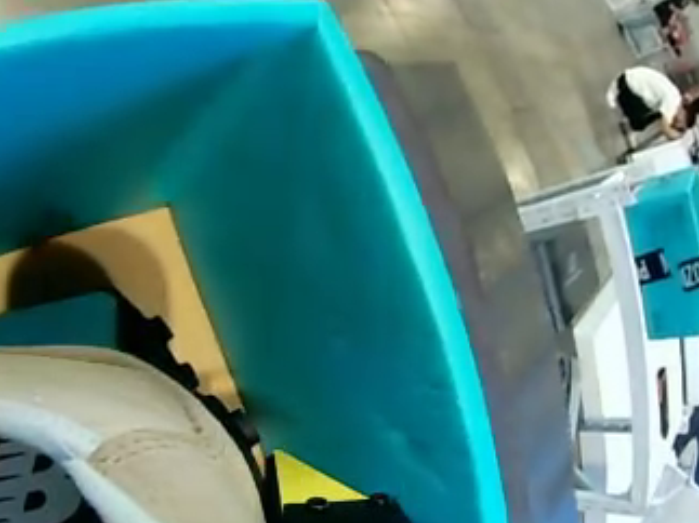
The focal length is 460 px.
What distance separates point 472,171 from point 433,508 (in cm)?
30.7

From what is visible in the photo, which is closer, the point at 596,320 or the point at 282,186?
the point at 282,186

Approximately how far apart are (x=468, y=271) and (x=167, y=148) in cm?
26.2

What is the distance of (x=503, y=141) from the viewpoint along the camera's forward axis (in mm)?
1987

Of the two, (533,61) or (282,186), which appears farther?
(533,61)

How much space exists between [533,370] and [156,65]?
398 mm

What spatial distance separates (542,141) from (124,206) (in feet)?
8.139

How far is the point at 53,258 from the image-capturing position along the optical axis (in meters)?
0.164

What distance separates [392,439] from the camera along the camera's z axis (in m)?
0.129

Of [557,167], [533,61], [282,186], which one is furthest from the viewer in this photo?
[533,61]

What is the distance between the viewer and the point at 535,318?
405 mm

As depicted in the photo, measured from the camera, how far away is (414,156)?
32.9 centimetres

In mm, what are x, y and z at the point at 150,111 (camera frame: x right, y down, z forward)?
(-49, -40, 104)

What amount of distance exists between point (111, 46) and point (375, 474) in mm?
143

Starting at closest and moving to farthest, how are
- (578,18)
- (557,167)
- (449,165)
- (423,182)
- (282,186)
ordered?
1. (282,186)
2. (423,182)
3. (449,165)
4. (557,167)
5. (578,18)

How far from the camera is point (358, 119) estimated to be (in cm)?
10.3

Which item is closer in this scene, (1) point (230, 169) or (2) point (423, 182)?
(1) point (230, 169)

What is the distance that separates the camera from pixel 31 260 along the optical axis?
0.516ft

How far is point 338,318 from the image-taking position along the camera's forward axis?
0.428 feet

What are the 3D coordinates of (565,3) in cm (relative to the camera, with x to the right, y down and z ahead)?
(223.6, -244.9, 354.3)

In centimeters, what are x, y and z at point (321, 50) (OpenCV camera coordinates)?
(-0.5, -5.1, 10.1)

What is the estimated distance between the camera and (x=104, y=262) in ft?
0.584

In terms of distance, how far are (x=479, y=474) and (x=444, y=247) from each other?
0.234m
